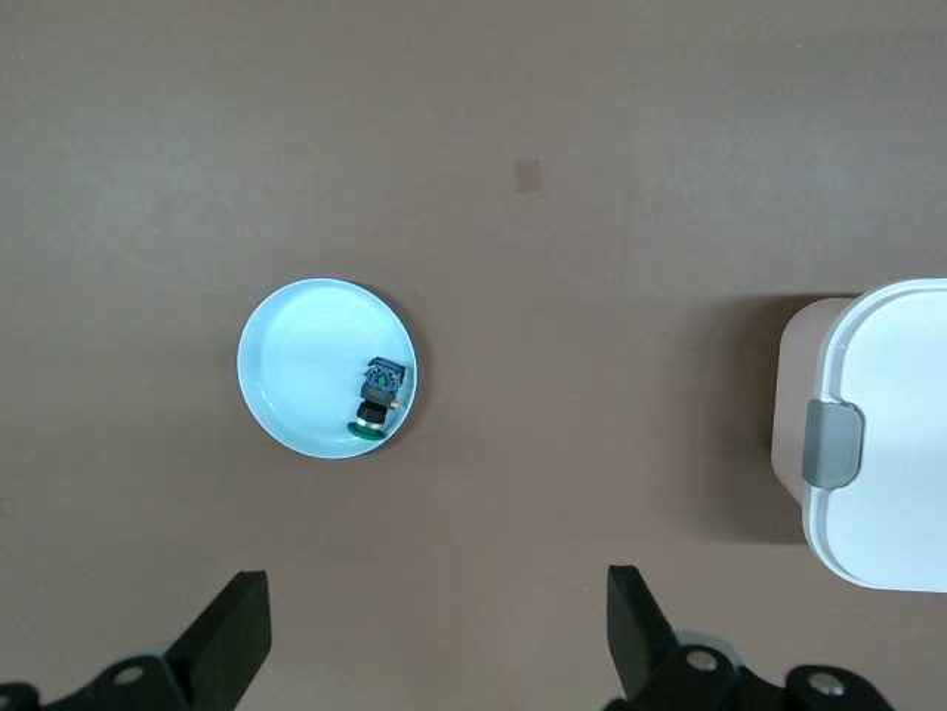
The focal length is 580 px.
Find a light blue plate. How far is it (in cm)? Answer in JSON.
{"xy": [305, 357], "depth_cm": 59.2}
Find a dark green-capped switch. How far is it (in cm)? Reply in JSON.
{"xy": [381, 399], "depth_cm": 56.7}
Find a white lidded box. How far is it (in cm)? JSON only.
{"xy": [888, 445], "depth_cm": 41.4}
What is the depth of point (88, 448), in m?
0.633
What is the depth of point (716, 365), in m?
0.563
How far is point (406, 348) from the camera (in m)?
0.575
